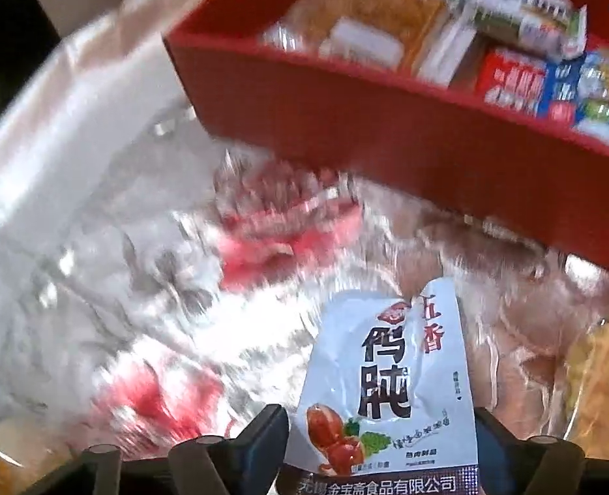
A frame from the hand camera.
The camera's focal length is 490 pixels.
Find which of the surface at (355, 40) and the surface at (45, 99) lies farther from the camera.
The surface at (45, 99).
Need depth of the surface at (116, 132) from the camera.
Roughly 28.2 cm.
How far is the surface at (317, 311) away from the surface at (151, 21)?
Roughly 26.1 cm.
